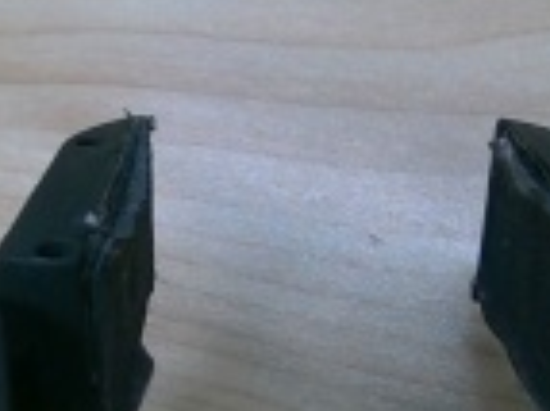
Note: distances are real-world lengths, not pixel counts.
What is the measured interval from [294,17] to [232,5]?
1.1cm

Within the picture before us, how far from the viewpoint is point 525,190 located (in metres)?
0.088

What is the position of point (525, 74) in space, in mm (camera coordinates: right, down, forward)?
(39, -21, 131)

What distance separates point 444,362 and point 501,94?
1.71 inches

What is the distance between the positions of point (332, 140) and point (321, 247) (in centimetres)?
1.8

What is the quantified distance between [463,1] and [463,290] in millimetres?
50

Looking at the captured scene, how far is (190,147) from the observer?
135mm

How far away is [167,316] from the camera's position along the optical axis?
0.405ft

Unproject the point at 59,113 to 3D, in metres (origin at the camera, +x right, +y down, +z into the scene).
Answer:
(-0.037, -0.016, 0.141)

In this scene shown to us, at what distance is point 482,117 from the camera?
0.425 feet

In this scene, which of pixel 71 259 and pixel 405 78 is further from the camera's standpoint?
pixel 405 78

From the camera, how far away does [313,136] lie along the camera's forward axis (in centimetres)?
13.2

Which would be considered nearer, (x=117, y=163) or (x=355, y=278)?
(x=117, y=163)

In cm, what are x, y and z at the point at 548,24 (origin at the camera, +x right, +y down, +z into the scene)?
(4.4, -2.9, 13.5)

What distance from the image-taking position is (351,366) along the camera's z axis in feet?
0.382

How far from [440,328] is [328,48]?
0.050 meters

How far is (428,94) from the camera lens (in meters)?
0.132

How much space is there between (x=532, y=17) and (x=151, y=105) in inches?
2.53

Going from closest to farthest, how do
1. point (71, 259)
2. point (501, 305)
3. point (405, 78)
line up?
point (71, 259), point (501, 305), point (405, 78)

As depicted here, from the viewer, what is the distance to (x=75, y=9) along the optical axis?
0.493 feet

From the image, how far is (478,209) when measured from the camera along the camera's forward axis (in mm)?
123

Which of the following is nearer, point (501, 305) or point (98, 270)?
point (98, 270)

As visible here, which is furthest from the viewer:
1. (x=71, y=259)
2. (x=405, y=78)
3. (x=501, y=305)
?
(x=405, y=78)
